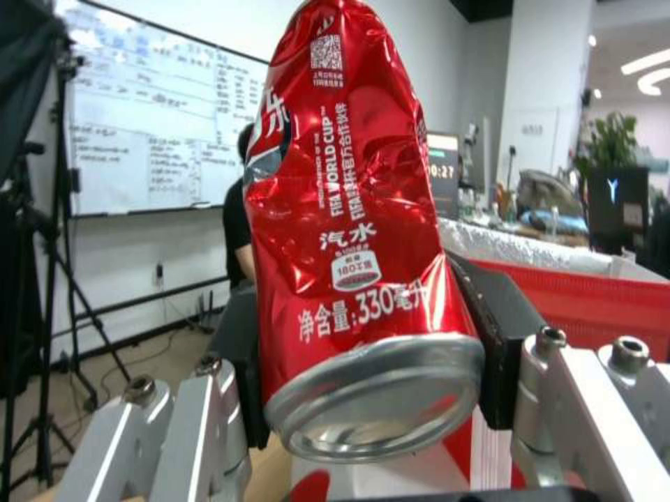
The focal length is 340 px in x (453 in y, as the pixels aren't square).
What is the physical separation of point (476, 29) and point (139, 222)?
198.71 inches

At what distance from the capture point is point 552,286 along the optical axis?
0.195m

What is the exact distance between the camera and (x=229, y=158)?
2637mm

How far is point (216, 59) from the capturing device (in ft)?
8.059

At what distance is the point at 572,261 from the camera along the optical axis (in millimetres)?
366

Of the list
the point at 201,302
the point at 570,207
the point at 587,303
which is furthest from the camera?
the point at 201,302

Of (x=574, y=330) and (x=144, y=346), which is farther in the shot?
(x=144, y=346)

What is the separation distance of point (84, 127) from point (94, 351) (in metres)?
1.125

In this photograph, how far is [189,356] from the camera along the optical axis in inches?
93.17

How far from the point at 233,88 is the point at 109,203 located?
3.571ft

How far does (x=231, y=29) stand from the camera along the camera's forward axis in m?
2.542

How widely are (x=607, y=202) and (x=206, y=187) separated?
7.757ft

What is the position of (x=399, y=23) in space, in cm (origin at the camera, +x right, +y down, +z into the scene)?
(72.5, -191.7, 373.7)

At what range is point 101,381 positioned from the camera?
2.060 meters

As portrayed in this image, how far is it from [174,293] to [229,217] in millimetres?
1084

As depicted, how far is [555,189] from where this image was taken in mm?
2384

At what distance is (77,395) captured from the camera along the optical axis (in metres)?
1.920

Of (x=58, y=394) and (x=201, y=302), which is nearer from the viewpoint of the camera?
(x=58, y=394)

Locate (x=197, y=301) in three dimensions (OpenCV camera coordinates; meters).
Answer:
(-1.138, 0.299, 2.811)

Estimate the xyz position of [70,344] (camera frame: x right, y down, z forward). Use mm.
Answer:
(-1665, 433, 2119)

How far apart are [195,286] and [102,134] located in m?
1.117

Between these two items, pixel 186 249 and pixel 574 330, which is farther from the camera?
pixel 186 249

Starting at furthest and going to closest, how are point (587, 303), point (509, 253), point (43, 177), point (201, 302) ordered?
point (201, 302) > point (43, 177) > point (509, 253) > point (587, 303)
